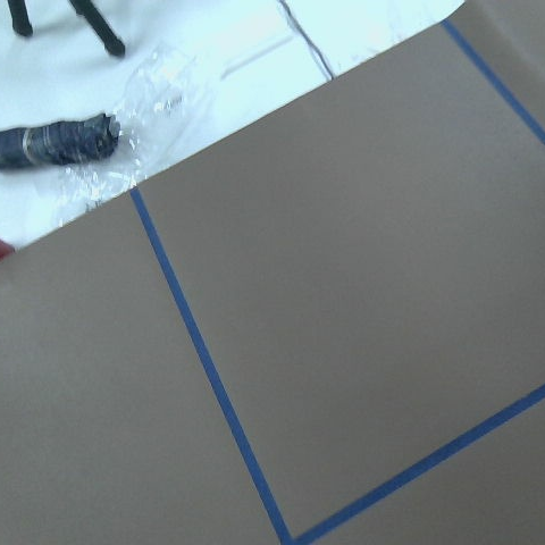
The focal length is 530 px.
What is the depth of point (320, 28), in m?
0.772
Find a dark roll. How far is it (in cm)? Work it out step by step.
Position in the image: (48, 141)
Edges: (48, 124), (55, 164)
Size in the image = √((55 − 48)² + (164 − 124)²) = 41 px
Physical size ≈ 5.5 cm
Distance = focal length × physical size ÷ size in the image = 530 × 5.5 ÷ 41 = 71.1 cm
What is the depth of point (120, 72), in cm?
78.3
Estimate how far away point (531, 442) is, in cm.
44.4
